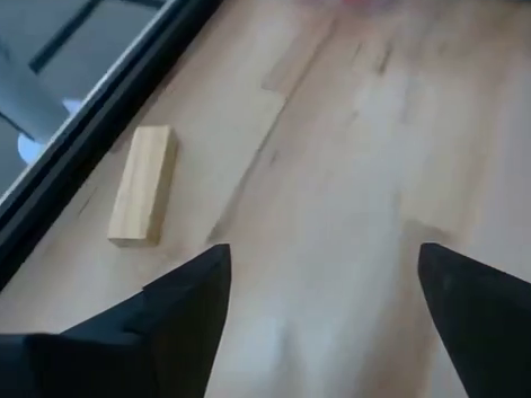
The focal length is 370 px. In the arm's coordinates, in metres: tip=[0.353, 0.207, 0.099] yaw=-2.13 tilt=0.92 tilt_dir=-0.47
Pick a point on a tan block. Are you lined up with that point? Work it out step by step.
Tan block: pixel (143, 185)
Where the gripper would land if lowered straight down: (334, 330)
Gap right in the image: about -0.107 m
Gap up in the image: about 0.080 m
Image right, in the arm's axes = (cos(yaw), sin(yaw)) = (cos(-2.13), sin(-2.13)) = (-0.531, -0.848)
Image up, in the arm's axes = (-sin(yaw), cos(yaw)) = (0.848, -0.531)
Move = gap right * image right + gap up * image up = -0.107 * (-0.531, -0.848) + 0.080 * (0.848, -0.531) = (0.125, 0.048) m
Goal = tip + move = (0.353, 0.207) + (0.125, 0.048) = (0.478, 0.255) m
Length of the move = sqrt(0.125^2 + 0.048^2) = 0.134 m
Lined up (within 0.02 m)? 0.134 >= 0.02, so no
